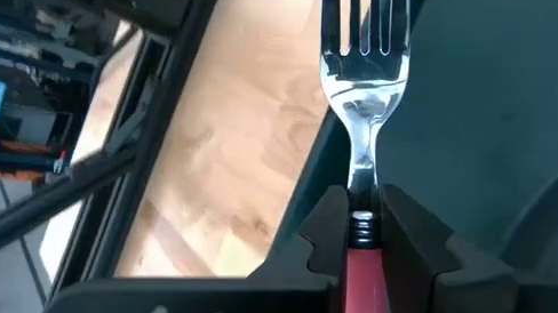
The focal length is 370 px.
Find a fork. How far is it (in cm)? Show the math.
Position in the image: (363, 73)
Edges: (320, 71), (407, 71)
Size in pixels = 407 − 320 = 87 px
Physical size ≈ 2.4 cm
Distance = focal length × physical size ÷ size in pixels = 370 × 2.4 ÷ 87 = 10.2 cm
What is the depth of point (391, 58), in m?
0.100
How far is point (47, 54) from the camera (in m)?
1.695
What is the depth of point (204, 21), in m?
0.322
